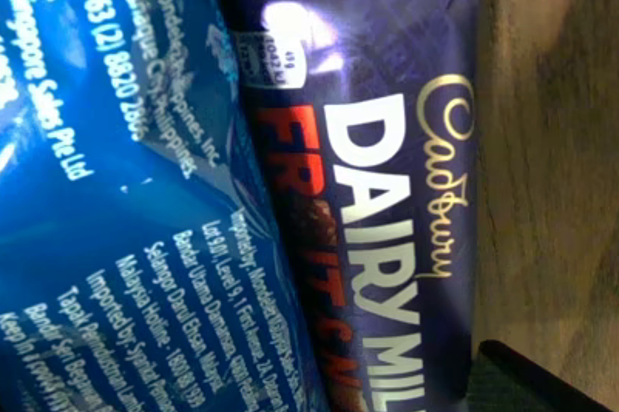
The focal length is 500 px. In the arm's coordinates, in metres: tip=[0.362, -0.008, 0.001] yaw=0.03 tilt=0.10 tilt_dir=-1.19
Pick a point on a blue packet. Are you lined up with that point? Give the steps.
Blue packet: at (2, 51)
Spot straight below the gripper: (263, 366)
Offset right in the image ≈ -0.024 m
Offset up in the image ≈ 0.066 m
Image right, in the arm's axes = (cos(yaw), sin(yaw)) = (cos(0.03), sin(0.03)) = (1.000, 0.030)
Image up, in the arm's axes = (-sin(yaw), cos(yaw)) = (-0.030, 1.000)
Move = offset right × image right + offset up × image up = -0.024 × (1.000, 0.030) + 0.066 × (-0.030, 1.000) = (-0.026, 0.065) m
New position = tip + move = (0.362, -0.008) + (-0.026, 0.065) = (0.336, 0.057) m
Distance to move = √((-0.026)² + 0.065²) = 0.070 m
Lined up (within 0.02 m)? 0.070 ≥ 0.02, so no
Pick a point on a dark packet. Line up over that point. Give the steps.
Dark packet: at (351, 20)
Spot straight below the gripper: (263, 366)
Offset right in the image ≈ 0.010 m
Offset up in the image ≈ 0.065 m
Image right, in the arm's axes = (cos(yaw), sin(yaw)) = (cos(0.03), sin(0.03)) = (1.000, 0.030)
Image up, in the arm's axes = (-sin(yaw), cos(yaw)) = (-0.030, 1.000)
Move = offset right × image right + offset up × image up = 0.010 × (1.000, 0.030) + 0.065 × (-0.030, 1.000) = (0.008, 0.065) m
New position = tip + move = (0.362, -0.008) + (0.008, 0.065) = (0.370, 0.057) m
Distance to move = √(0.008² + 0.065²) = 0.065 m
Lined up before moving (within 0.02 m)? 0.065 ≥ 0.02, so no
